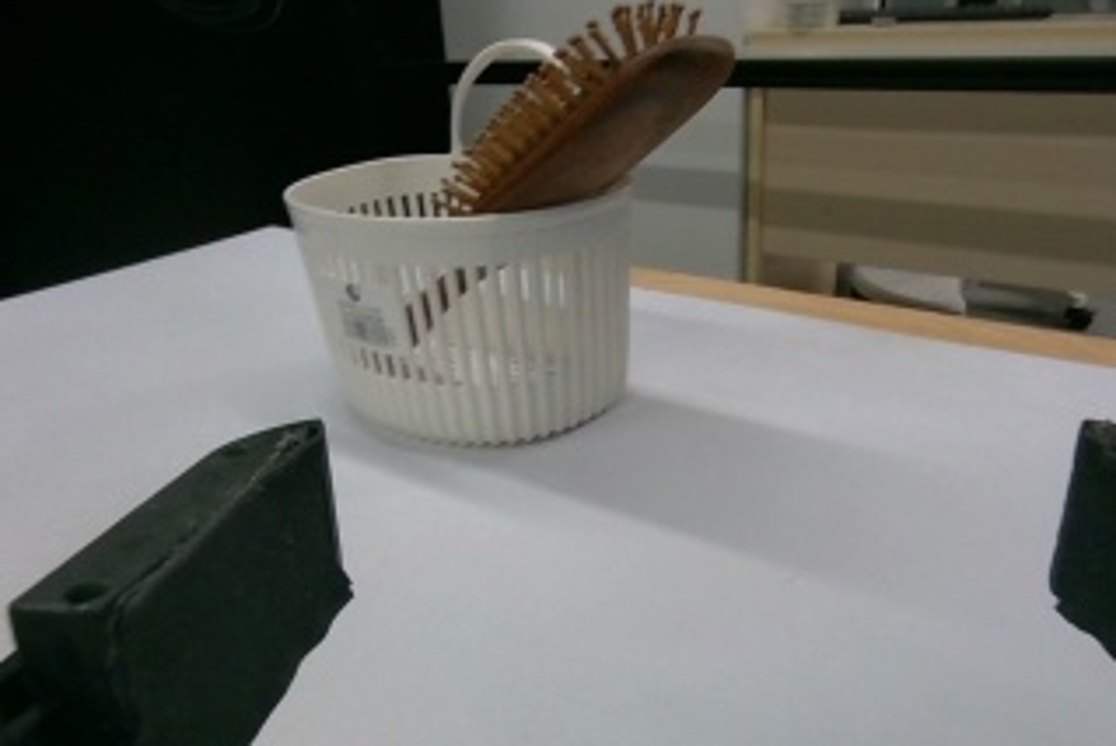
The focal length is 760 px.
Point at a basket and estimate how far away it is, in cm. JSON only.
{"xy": [470, 302], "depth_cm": 29.2}
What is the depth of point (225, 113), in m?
1.458
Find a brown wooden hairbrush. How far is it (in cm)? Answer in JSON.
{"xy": [606, 99], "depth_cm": 24.4}
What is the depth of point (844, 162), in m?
1.410
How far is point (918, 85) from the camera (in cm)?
101.5
